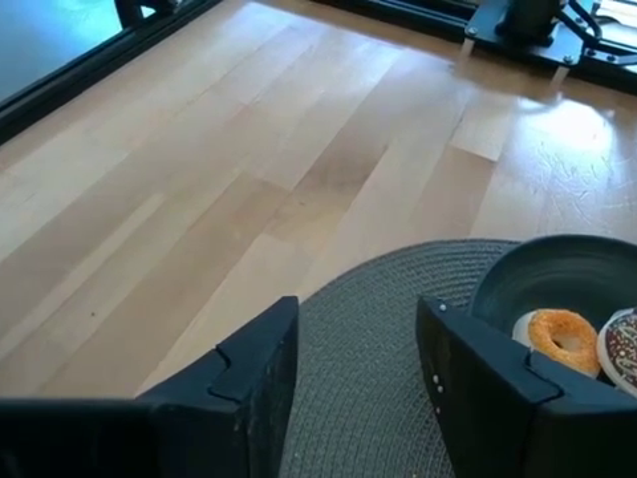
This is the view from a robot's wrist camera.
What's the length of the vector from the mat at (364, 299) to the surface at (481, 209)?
Between the mat at (364, 299) and the surface at (481, 209), the distance is 13.5 cm.
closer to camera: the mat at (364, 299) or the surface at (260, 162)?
Between the mat at (364, 299) and the surface at (260, 162), the one more in the foreground is the mat at (364, 299).
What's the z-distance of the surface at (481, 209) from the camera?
In camera coordinates, the surface at (481, 209) has a depth of 34.8 cm.
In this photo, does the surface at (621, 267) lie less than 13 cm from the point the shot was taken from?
No
